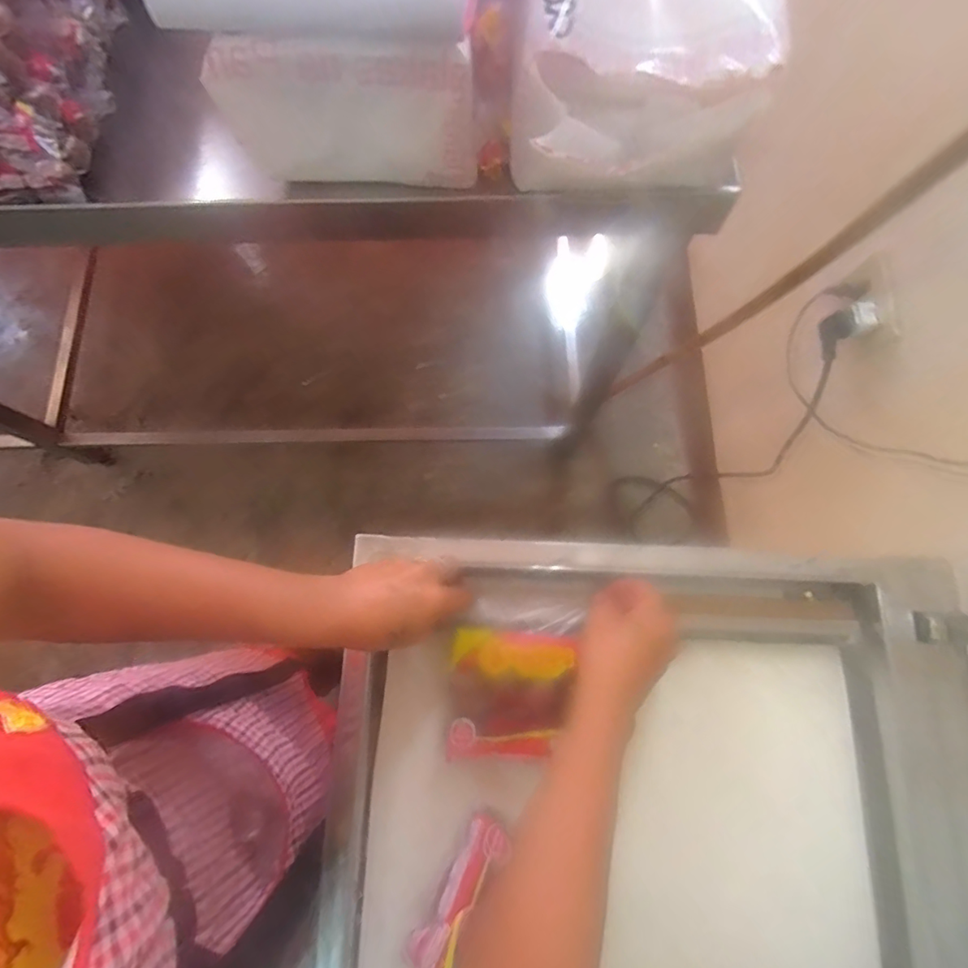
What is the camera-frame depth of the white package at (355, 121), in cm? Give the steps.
Opposite edges: (200, 81), (473, 91)
True size across the view ~ 22.0 cm
Size in the image = sqrt((473 - 200)**2 + (91 - 81)**2) = 273 px
Focal length ~ 500 px
Distance = focal length * true size / size in the image = 500 * 22.0 / 273 = 40.3 cm
